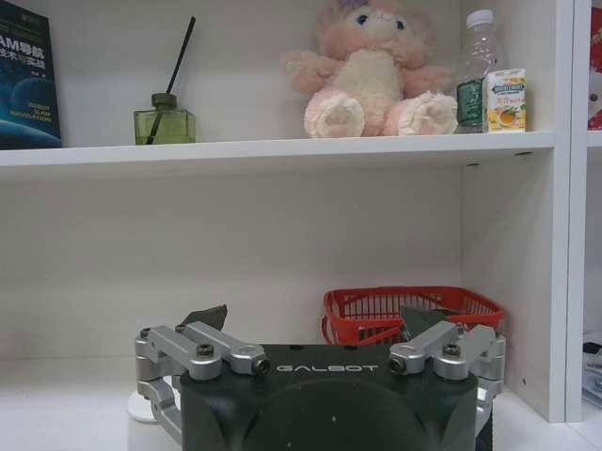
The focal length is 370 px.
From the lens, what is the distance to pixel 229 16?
632mm

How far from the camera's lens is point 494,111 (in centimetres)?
44.5

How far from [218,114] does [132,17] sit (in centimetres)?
22.2

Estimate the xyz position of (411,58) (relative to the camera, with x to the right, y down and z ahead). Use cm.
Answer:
(17.5, -26.0, 55.8)

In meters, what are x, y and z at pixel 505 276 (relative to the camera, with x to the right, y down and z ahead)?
(0.298, 0.068, 0.522)

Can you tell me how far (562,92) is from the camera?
409 mm

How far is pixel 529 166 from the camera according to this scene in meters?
0.46

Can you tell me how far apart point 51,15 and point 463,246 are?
82.5cm

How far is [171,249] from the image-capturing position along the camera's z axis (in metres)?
0.66

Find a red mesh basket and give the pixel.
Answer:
(361, 333)

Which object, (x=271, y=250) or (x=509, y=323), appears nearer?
(x=509, y=323)

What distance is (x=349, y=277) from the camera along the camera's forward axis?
0.67m

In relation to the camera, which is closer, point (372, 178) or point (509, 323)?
point (509, 323)

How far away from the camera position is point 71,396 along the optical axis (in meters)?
0.54

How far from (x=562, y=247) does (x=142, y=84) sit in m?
0.68

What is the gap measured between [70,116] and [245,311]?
1.527 feet

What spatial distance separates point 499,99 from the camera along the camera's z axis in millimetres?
442
